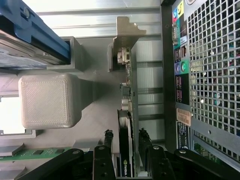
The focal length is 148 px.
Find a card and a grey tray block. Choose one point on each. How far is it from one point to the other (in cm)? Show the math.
Card: pixel (129, 97), depth ~ 14.3 cm
Grey tray block: pixel (46, 99), depth ~ 7.3 cm
Difference across the image ~ 4.6 cm
Depth difference = 14.3 - 7.3 = 7.0 cm
Distance = sqrt(difference across the image**2 + depth difference**2) = sqrt(4.6**2 + 7.0**2) = 8.4 cm
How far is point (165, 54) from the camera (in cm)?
20.0
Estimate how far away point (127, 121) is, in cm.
14.1
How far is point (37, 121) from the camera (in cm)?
7.4
